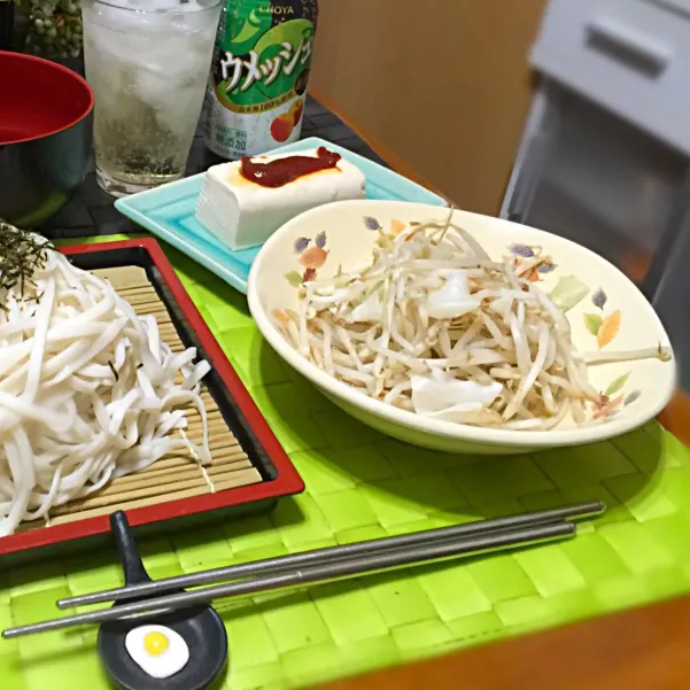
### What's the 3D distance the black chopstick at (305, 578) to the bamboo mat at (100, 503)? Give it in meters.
Roughly 0.091 meters.

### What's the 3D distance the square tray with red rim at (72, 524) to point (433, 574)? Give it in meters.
Roughly 0.150 meters.

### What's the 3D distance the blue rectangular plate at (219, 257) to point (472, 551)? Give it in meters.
Roughly 0.226 meters.

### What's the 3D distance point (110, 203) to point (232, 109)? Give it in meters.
Roughly 0.100 meters.

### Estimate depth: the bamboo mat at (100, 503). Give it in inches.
Roughly 20.7 inches.

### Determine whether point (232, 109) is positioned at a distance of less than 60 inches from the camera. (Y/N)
Y.

